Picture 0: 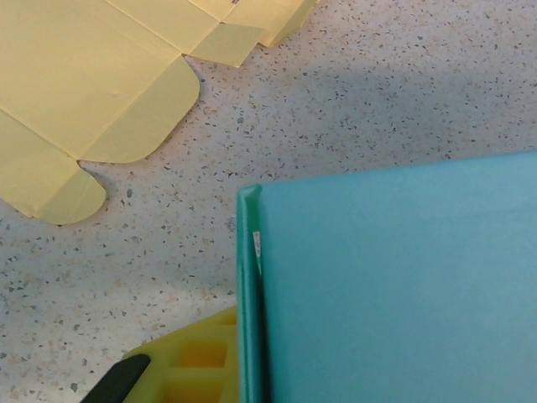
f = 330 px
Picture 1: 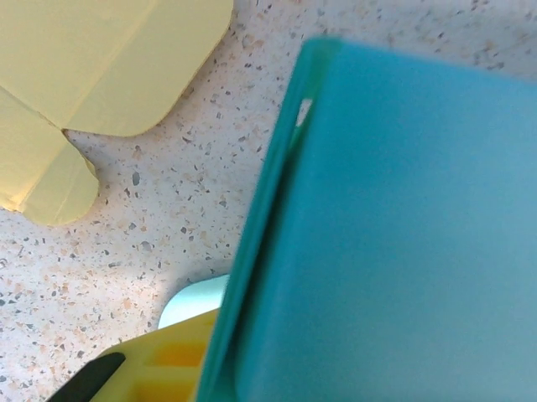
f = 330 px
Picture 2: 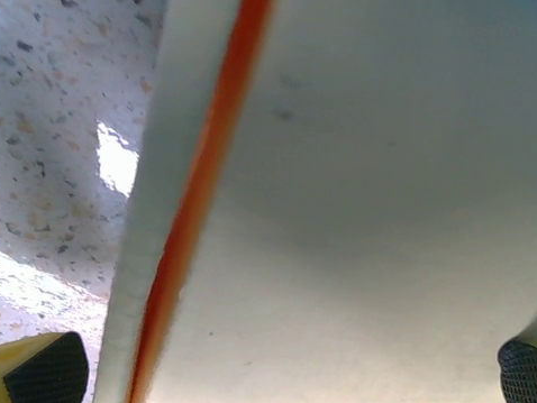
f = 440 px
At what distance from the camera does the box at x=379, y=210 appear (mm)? 83
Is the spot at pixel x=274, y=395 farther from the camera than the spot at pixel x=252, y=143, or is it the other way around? spot at pixel x=274, y=395
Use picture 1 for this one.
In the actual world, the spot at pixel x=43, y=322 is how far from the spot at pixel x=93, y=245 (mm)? 39
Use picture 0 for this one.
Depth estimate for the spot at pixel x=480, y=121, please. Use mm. 254
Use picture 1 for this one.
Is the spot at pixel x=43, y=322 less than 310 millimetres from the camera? Yes
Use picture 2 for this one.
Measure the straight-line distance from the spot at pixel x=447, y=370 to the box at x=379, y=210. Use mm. 49
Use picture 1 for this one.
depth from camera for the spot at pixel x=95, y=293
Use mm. 137
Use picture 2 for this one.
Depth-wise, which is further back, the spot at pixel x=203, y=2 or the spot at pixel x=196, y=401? spot at pixel x=196, y=401
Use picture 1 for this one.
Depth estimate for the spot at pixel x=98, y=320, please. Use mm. 137
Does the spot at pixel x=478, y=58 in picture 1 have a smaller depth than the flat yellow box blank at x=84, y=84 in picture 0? Yes
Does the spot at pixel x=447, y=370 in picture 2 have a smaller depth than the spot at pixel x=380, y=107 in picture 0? Yes
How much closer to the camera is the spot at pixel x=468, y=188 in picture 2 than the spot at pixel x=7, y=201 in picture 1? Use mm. 56
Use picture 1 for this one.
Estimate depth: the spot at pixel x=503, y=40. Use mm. 133
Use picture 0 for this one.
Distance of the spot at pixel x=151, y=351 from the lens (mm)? 64
